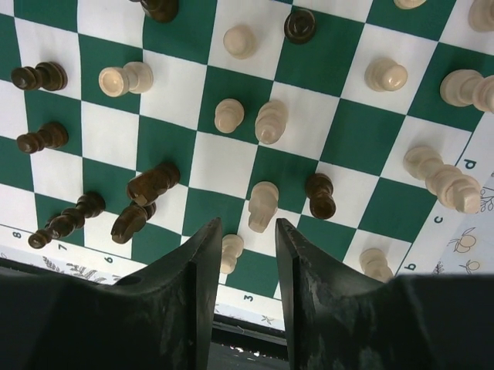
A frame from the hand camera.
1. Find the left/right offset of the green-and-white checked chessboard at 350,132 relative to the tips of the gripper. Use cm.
5.9cm to the right
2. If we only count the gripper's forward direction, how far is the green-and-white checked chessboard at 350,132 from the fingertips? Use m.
Roughly 0.052m
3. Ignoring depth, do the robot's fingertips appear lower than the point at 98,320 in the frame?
No
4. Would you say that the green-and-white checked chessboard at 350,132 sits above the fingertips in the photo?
Yes
